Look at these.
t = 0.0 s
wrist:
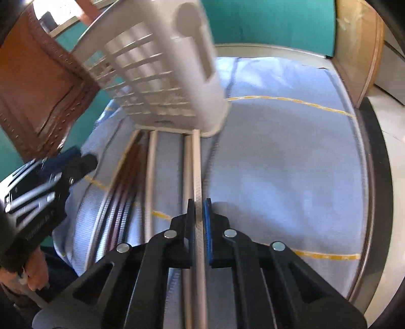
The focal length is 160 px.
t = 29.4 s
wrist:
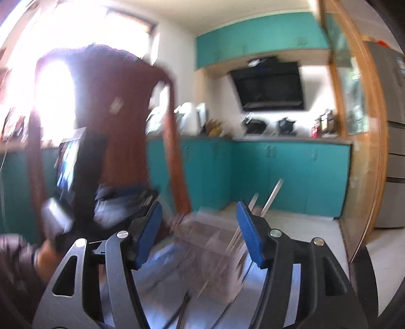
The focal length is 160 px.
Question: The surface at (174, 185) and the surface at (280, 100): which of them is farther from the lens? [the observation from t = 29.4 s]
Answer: the surface at (280, 100)

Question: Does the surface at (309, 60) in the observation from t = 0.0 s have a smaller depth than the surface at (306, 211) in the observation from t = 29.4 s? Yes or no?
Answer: yes

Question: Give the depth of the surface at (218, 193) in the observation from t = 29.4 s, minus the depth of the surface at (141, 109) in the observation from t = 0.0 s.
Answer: 133.1 cm

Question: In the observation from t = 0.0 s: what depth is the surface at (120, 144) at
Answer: 20.4 cm

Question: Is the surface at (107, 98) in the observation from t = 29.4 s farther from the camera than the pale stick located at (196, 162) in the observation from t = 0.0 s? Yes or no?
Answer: yes

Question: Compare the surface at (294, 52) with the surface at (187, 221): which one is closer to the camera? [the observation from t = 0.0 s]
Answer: the surface at (187, 221)

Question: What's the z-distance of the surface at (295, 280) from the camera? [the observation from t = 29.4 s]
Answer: 23.3 cm

